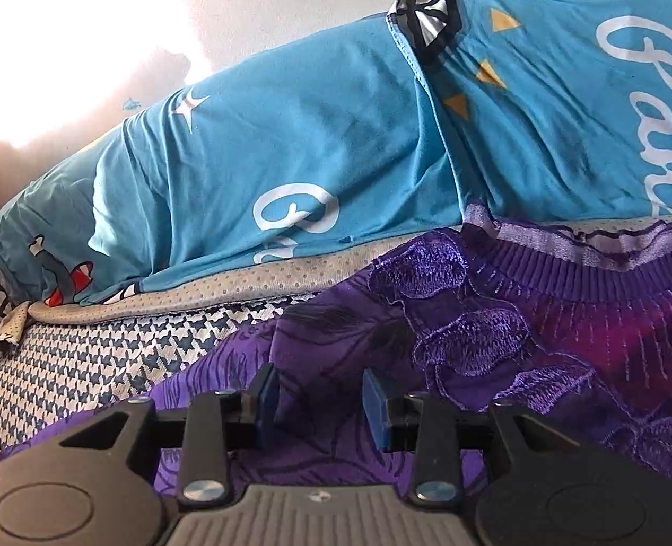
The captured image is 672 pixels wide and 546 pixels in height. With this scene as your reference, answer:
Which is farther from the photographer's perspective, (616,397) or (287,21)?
(287,21)

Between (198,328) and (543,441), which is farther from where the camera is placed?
(198,328)

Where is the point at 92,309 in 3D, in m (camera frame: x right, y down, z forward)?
(-0.280, 0.041, 0.393)

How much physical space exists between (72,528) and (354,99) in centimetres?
27.0

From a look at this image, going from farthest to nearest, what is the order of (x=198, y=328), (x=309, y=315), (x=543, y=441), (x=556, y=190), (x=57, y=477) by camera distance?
(x=198, y=328) > (x=556, y=190) > (x=309, y=315) > (x=543, y=441) > (x=57, y=477)

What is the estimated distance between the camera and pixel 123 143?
1.103 feet

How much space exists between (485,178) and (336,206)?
109 millimetres

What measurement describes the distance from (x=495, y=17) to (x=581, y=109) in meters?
0.08

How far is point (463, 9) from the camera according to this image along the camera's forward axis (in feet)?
0.70

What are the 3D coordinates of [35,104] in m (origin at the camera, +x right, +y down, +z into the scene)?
(-0.440, -0.255, 0.419)

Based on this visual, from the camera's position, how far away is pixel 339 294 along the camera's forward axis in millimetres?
230

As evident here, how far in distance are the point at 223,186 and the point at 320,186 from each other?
0.291 feet

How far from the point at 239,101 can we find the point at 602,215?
0.921 feet

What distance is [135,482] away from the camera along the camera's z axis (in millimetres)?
52

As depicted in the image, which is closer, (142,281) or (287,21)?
(287,21)

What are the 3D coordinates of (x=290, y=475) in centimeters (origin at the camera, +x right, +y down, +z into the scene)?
(-1.9, 8.9, 15.8)

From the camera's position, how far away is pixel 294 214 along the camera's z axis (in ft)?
0.97

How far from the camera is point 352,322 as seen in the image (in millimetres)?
204

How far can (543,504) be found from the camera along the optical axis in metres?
0.05

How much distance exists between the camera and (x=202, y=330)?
299 millimetres

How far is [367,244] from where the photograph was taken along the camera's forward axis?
282 mm

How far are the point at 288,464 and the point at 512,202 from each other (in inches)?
8.25

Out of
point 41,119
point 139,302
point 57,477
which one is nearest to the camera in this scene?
point 57,477
